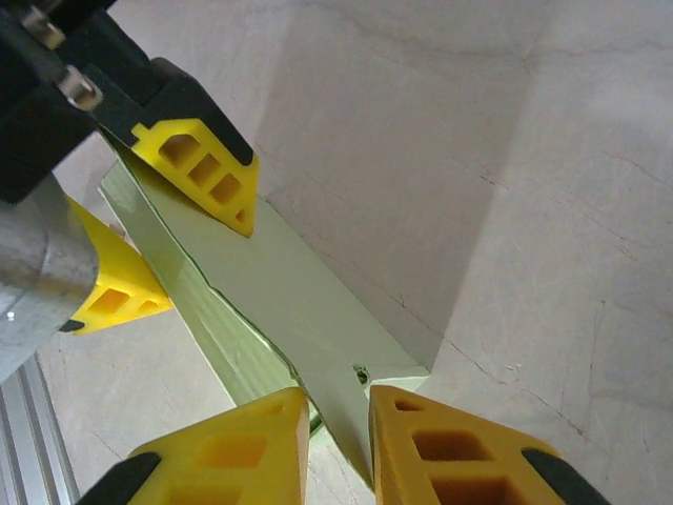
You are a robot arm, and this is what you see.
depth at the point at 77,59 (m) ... 0.093
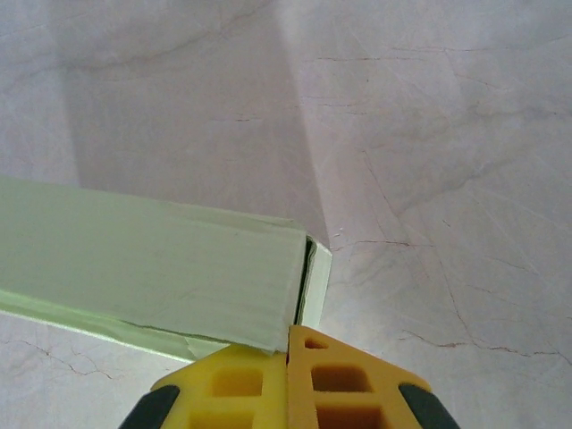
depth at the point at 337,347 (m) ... 0.077
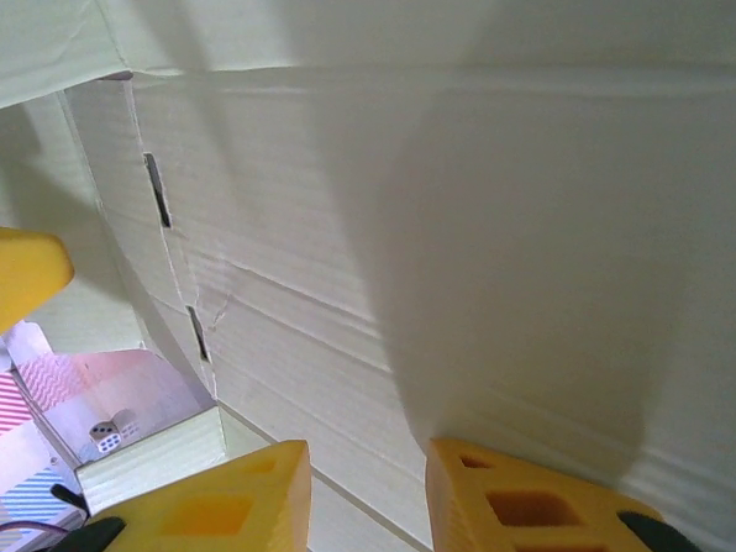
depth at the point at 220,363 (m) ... 0.147
